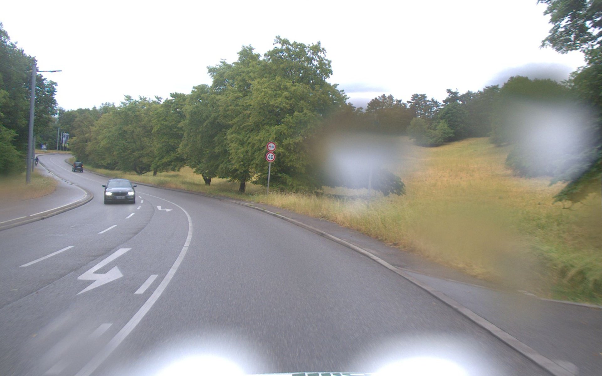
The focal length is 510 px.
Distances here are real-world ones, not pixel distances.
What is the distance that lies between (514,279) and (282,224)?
421 inches

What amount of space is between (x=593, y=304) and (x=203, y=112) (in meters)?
41.5

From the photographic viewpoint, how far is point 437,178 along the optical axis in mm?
63208

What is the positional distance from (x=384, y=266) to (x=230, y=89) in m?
33.8

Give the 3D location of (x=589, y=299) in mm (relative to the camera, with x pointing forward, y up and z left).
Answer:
(7016, -1515, -3925)

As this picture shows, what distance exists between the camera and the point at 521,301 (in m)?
6.76

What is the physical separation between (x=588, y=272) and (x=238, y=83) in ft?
130

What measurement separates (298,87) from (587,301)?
30958 mm

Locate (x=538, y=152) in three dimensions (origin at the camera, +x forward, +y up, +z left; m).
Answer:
(16.31, 1.01, -7.49)

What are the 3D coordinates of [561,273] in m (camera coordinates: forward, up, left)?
(8.03, -1.34, -4.05)

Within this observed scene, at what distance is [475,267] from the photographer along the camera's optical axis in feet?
30.8

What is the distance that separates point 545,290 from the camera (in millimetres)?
7584

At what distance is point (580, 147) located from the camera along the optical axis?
15486 mm

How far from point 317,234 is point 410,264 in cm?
522

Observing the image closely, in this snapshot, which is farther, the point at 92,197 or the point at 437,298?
the point at 92,197

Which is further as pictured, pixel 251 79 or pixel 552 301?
pixel 251 79

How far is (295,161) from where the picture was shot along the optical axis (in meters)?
34.3

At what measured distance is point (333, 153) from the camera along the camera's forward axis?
3617cm

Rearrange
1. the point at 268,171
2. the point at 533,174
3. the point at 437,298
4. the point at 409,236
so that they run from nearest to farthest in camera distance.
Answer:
the point at 437,298 → the point at 409,236 → the point at 533,174 → the point at 268,171

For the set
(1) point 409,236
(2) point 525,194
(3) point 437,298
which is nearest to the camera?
(3) point 437,298

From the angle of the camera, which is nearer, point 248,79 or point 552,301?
point 552,301

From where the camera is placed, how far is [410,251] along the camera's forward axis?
11798 mm

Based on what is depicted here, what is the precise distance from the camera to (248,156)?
3634 cm
